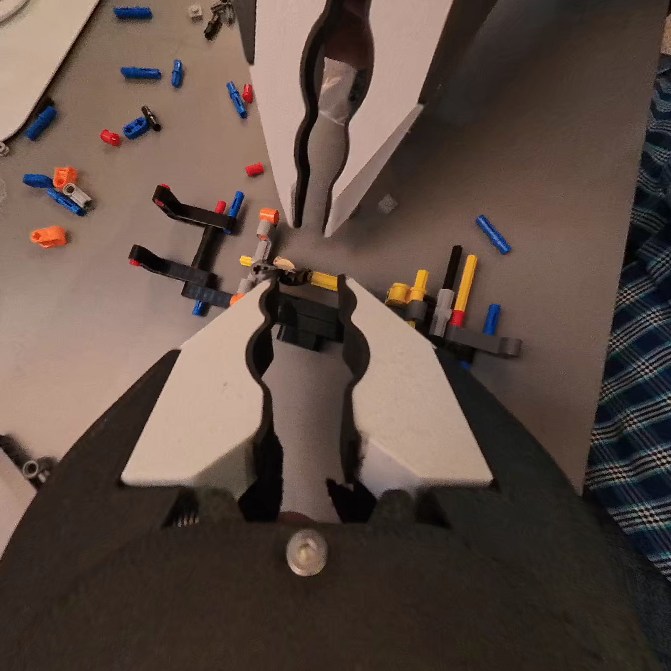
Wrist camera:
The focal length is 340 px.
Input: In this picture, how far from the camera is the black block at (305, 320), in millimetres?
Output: Roughly 168 millimetres.
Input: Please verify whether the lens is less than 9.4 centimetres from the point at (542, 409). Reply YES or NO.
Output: NO
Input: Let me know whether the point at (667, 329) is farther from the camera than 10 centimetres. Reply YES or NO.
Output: YES
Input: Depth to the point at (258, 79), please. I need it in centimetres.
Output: The depth is 12.0 centimetres.
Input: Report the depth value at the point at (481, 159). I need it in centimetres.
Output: Looks like 19.8 centimetres.
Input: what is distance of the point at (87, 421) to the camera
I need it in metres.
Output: Maybe 0.166 metres.
